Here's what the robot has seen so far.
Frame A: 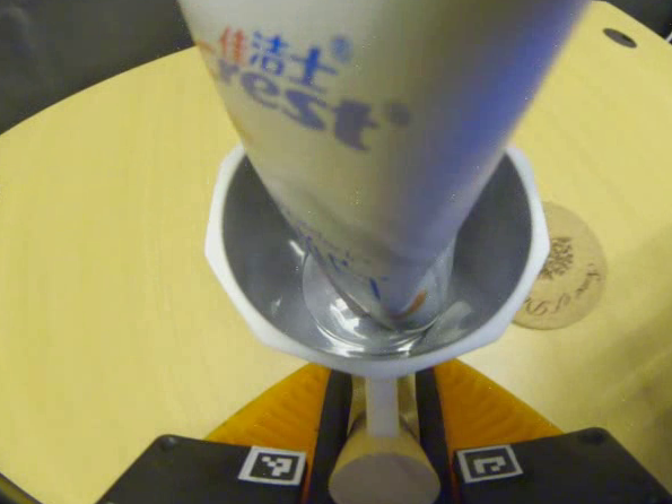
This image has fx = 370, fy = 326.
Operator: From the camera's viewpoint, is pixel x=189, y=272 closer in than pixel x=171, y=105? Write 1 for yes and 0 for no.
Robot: 1
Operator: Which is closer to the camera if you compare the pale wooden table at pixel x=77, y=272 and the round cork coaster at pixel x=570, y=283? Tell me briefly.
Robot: the round cork coaster
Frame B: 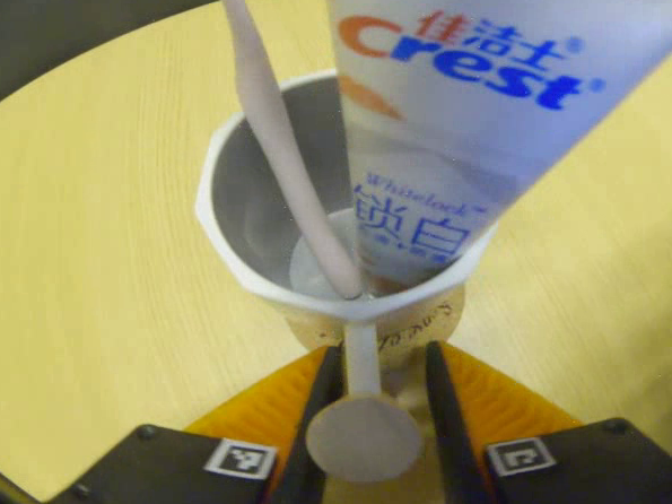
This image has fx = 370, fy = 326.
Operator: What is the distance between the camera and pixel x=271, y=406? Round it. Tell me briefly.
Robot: The camera is 10 centimeters from pixel x=271, y=406.
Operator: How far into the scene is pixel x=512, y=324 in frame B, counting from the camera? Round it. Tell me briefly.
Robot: 16 centimeters, roughly.
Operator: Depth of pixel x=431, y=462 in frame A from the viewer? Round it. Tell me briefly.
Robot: It's roughly 7 centimeters from the lens.
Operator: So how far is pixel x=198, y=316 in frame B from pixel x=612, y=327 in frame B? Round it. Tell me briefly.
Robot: I get 23 centimeters.
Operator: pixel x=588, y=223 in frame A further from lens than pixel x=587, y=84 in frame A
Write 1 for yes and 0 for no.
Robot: 0
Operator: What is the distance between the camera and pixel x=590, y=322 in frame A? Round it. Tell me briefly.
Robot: 18 centimeters, roughly.
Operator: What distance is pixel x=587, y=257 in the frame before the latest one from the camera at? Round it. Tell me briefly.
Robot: Around 20 centimeters.
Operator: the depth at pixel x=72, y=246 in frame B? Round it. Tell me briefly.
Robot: Looks like 20 centimeters.
